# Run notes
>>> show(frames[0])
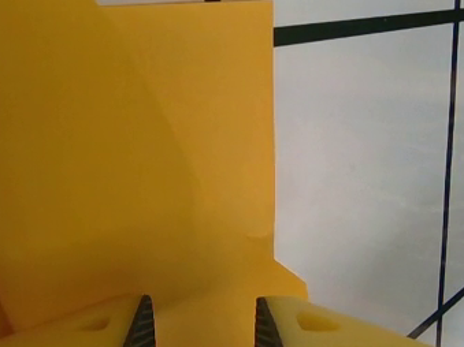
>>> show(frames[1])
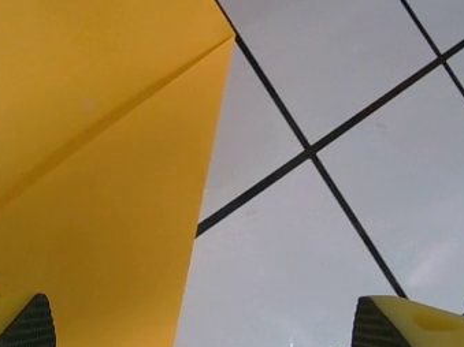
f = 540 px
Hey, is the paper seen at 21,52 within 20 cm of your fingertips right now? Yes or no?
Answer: Yes
